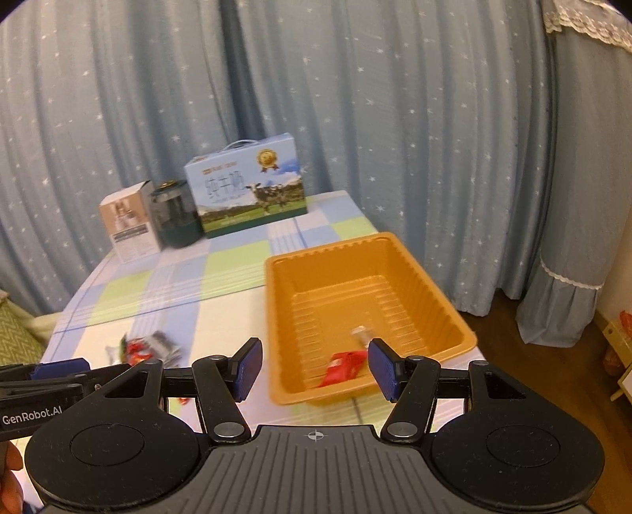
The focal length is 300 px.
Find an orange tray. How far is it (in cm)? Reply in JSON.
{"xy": [330, 290], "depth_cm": 49.3}
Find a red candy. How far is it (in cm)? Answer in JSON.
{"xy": [345, 365], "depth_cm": 32.9}
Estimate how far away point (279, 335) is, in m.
0.340
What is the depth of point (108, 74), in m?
0.600
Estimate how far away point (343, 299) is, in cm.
46.8
